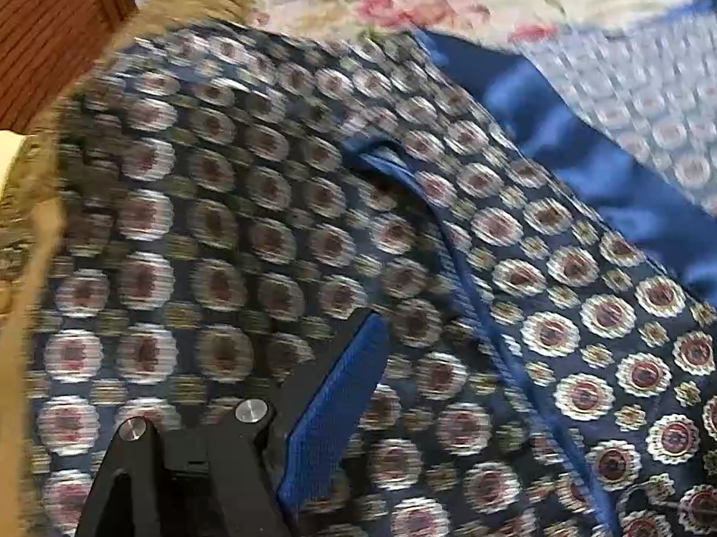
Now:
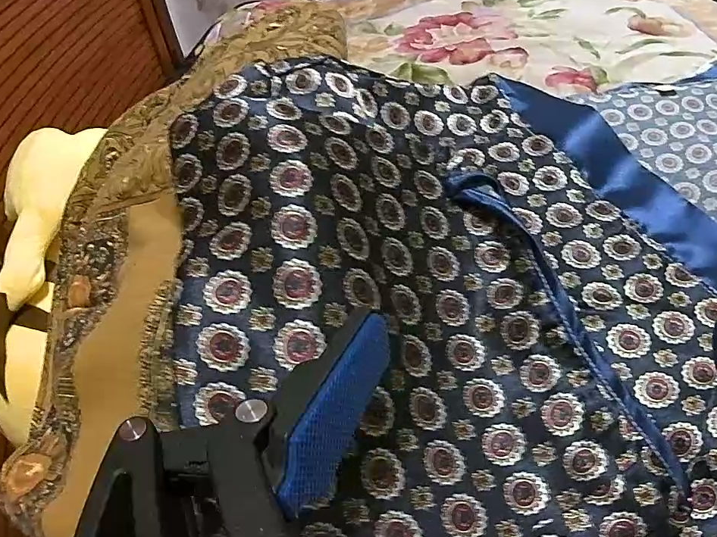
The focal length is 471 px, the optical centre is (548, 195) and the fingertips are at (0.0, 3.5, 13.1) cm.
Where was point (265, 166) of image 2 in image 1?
[126, 148]
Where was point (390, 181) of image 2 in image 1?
[271, 152]
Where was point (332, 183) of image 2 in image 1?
[193, 161]
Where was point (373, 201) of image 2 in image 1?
[246, 178]
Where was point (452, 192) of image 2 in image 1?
[350, 161]
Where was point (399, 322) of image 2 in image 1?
[269, 318]
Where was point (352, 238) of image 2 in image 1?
[213, 223]
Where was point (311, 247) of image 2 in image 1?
[165, 237]
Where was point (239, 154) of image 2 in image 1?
[106, 137]
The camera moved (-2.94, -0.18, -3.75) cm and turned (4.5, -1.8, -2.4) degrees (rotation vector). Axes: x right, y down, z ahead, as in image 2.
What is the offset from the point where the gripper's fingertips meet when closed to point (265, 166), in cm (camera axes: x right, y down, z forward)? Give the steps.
Same point in image 1: (126, 148)
Lens distortion: too large to triangulate
Estimated depth: about 14.8 cm
Right of the camera: about -10.3 cm
Down from the camera: about -1.1 cm
From the fingertips = (right, down, depth) - fingertips = (-10.3, -1.1, 14.8) - (0.0, 3.5, 13.1) = (-10.3, -4.6, 1.7) cm
Between the fingers? no
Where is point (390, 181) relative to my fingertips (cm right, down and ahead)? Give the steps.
Same point in image 1: (271, 152)
Lens distortion: too large to triangulate
Estimated depth: about 19.5 cm
Right of the camera: about -6.8 cm
Down from the camera: about -0.6 cm
From the fingertips = (right, down, depth) - fingertips = (-6.8, -0.6, 19.5) - (0.0, 3.5, 13.1) = (-6.8, -4.1, 6.4) cm
Between the fingers? no
